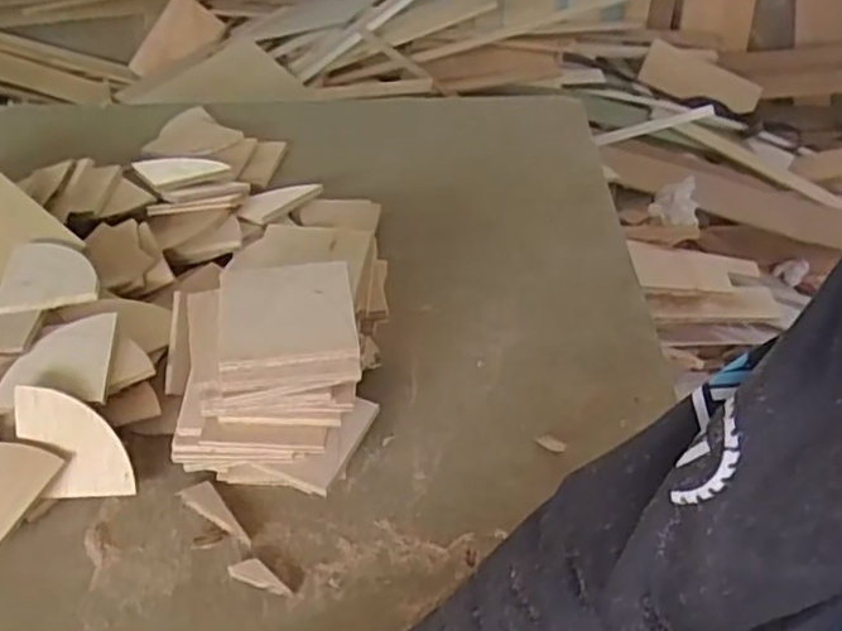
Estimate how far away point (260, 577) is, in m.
0.622
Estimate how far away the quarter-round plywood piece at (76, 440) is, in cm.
67.0
